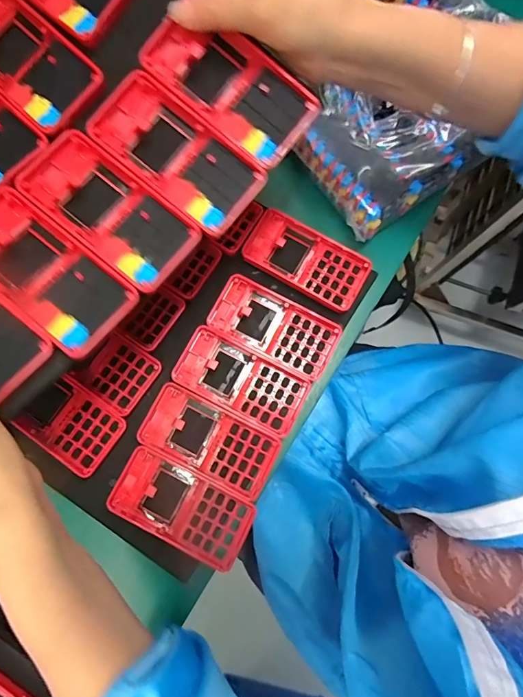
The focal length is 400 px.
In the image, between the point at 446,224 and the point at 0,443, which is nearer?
the point at 0,443

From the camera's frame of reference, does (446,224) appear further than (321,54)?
Yes

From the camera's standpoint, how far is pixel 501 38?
296 mm

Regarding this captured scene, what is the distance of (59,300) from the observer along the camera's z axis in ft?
0.845

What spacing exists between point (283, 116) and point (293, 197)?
6.06 inches

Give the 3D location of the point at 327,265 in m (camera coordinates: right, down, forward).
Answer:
(0.065, -0.084, 0.420)

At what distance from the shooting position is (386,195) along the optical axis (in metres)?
0.412

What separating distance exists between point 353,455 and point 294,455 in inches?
2.64

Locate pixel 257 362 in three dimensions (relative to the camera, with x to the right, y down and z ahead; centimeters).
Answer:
(-0.6, 1.4, 39.2)

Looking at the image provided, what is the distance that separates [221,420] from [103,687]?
0.208 meters

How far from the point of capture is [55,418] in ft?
1.200

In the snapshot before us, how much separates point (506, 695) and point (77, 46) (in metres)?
0.443

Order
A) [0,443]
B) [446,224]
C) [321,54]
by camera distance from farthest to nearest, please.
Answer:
[446,224] > [321,54] > [0,443]

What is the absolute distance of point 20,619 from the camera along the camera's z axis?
207 mm

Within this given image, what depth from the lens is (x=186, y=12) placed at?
0.898ft

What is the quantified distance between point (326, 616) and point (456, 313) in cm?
92.7

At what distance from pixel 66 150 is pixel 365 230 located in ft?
0.912

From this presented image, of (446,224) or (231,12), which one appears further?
(446,224)

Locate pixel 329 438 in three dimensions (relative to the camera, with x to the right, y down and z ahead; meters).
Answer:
(0.072, 0.100, 0.453)

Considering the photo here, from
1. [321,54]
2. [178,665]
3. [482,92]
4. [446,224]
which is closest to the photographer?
[178,665]

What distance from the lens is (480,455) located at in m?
0.267

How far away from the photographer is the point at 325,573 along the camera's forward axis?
412 mm

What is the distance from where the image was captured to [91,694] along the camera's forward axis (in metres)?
0.211
